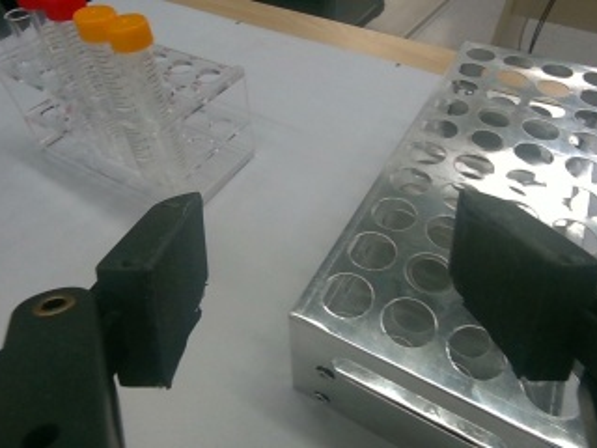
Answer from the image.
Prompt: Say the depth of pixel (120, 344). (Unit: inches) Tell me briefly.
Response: From where the picture was taken, pixel (120, 344) is about 2.7 in away.

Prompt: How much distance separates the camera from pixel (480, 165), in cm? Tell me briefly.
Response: The camera is separated from pixel (480, 165) by 19.6 cm.

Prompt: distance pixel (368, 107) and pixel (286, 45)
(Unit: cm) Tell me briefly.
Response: Pixel (368, 107) and pixel (286, 45) sit about 14.0 cm from each other.

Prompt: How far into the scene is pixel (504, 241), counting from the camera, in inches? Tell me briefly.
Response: Pixel (504, 241) lies at roughly 3.2 in from the camera.

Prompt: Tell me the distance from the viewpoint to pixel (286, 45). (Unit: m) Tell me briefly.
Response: From the viewpoint of this photo, pixel (286, 45) is 0.435 m away.

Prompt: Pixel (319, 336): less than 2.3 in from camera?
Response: nope

